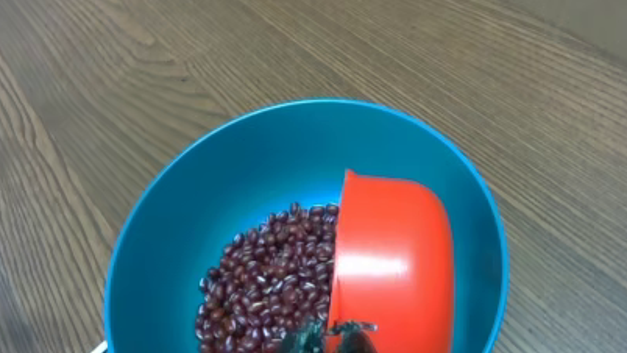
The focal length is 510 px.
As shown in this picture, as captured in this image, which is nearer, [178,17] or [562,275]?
[562,275]

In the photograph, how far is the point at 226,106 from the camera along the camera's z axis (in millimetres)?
415

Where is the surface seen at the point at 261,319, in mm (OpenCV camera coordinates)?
(-25, 68, 245)

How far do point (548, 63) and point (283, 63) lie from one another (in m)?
0.216

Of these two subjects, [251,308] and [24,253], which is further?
[24,253]

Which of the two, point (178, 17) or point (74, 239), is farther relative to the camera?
point (178, 17)

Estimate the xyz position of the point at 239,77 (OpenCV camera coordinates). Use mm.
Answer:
(-62, -84, 433)

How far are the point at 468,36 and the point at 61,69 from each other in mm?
370

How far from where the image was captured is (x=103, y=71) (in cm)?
46.9

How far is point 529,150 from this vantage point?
1.121ft

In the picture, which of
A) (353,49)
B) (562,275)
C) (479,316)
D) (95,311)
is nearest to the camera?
(479,316)

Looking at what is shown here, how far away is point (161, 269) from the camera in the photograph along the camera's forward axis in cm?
24.9

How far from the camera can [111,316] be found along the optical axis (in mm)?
210

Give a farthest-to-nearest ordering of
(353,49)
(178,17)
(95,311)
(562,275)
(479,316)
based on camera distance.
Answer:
(178,17) → (353,49) → (95,311) → (562,275) → (479,316)

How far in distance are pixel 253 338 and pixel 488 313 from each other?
10.8 centimetres

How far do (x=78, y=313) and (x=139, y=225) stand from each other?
130 mm

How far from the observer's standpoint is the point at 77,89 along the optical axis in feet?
1.509

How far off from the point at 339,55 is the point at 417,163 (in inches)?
8.07

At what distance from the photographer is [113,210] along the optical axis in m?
0.372

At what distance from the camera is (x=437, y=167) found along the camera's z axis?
0.239 m

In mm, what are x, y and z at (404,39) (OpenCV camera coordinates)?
(78, -117, 428)

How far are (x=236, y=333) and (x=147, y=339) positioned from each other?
40mm

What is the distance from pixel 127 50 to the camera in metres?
0.481
